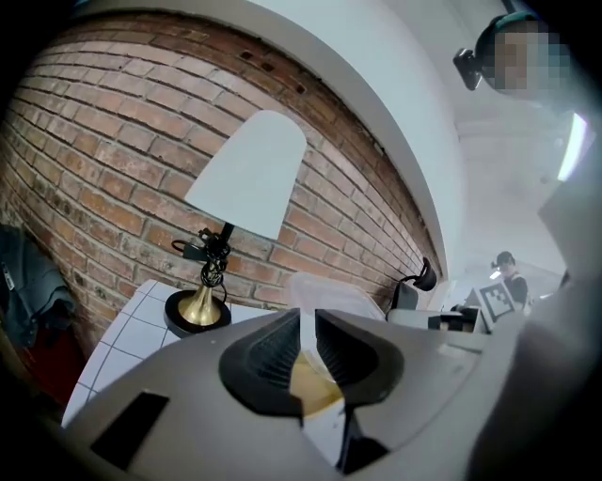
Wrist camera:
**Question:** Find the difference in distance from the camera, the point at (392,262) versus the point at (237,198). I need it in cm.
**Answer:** 56.1

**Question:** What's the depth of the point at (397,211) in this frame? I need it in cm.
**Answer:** 63.4

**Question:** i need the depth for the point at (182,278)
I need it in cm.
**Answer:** 28.4

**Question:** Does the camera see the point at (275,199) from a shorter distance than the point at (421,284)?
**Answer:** Yes.

